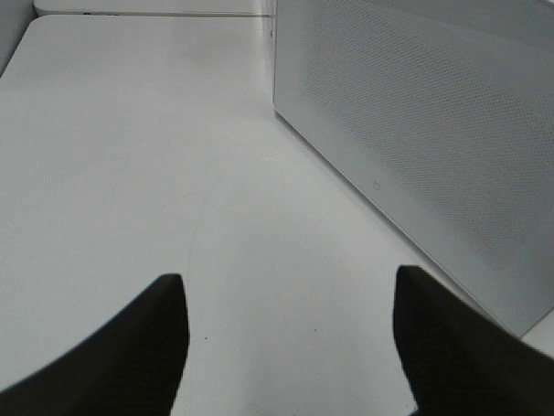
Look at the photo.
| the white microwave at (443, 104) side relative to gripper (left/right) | right |
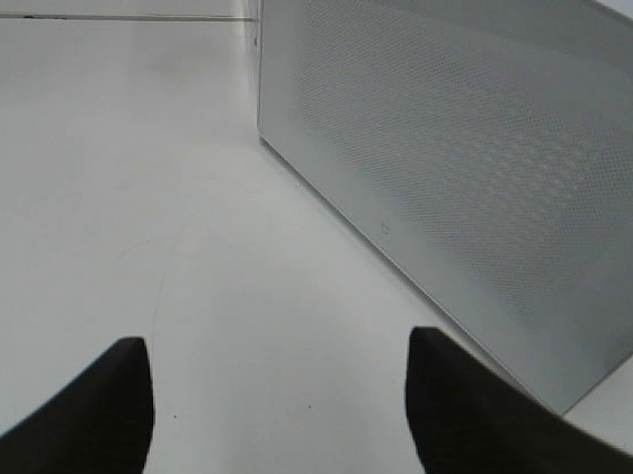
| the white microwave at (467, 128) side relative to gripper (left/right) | right |
